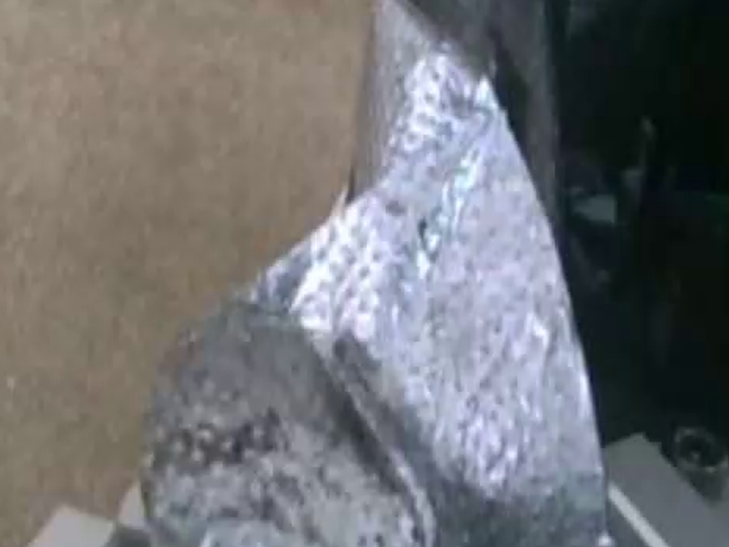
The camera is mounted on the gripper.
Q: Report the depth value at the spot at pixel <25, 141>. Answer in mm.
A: 409 mm
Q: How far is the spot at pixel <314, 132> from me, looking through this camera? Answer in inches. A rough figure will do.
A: 19 in
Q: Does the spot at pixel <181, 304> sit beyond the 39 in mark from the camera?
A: nope
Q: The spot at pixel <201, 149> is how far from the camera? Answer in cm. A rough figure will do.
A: 45 cm
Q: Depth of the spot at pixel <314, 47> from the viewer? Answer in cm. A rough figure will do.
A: 49 cm
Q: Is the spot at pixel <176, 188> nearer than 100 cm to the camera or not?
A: yep
